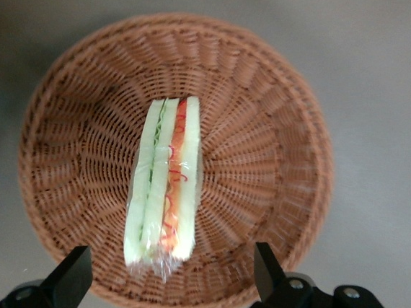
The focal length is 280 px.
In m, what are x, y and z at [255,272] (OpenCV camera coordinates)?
(0.026, 0.060, 0.142)

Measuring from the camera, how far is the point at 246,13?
0.283 m

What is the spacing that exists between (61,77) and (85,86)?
2.4 cm

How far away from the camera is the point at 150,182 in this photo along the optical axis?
218 millimetres

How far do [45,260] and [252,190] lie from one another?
0.844 ft

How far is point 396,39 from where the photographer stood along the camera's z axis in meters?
0.285

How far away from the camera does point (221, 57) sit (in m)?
0.257

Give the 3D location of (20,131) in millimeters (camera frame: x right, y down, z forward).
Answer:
(-203, -25, 310)

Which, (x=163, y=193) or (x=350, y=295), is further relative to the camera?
(x=163, y=193)

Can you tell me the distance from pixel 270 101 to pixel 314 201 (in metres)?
0.105

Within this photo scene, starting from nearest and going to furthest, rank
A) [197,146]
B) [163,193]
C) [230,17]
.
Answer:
[163,193]
[197,146]
[230,17]

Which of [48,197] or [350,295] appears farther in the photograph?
[48,197]

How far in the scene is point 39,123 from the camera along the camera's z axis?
0.252 meters

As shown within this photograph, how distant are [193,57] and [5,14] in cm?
20.1

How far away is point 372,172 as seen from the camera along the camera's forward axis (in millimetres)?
309

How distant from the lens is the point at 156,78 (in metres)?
0.277

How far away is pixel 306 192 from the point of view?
0.272m
